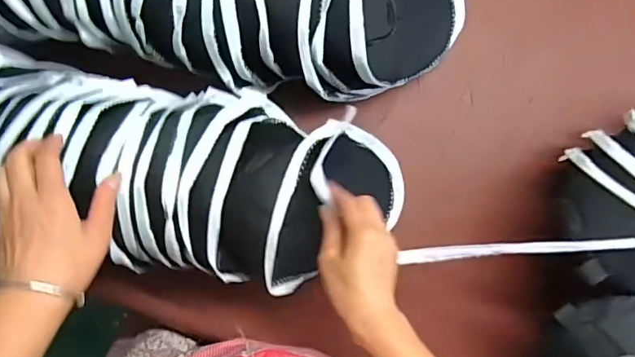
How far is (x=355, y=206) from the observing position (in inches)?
21.00

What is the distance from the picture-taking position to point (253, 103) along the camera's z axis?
0.542 m

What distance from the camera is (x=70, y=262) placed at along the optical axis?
387 millimetres

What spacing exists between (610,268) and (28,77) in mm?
605

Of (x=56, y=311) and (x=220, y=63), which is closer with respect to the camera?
(x=56, y=311)

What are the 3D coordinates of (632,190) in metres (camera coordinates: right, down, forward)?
(0.292, 0.009, 0.536)

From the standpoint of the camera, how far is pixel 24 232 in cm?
37.3

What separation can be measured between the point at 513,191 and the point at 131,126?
19.16 inches

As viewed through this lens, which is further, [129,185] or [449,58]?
[449,58]

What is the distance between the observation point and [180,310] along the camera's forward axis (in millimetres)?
634

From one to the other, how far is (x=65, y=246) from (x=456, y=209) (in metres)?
0.499

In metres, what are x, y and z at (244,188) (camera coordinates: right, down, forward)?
(-0.076, 0.010, 0.507)

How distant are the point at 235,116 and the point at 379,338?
0.251m

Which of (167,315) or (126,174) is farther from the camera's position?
(167,315)

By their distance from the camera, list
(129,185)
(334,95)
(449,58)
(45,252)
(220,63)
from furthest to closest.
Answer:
(449,58) > (334,95) > (220,63) > (129,185) > (45,252)

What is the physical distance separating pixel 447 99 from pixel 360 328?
318 mm

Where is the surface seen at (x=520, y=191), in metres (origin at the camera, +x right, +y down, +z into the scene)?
(0.251, 0.014, 0.696)

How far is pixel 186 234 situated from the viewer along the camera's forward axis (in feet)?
1.584

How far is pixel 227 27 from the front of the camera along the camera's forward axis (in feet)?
1.636

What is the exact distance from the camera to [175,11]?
0.483 meters

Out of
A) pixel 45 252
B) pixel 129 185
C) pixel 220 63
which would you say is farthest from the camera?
pixel 220 63

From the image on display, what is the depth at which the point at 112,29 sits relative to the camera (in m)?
0.493

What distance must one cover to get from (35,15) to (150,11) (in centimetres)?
12.3
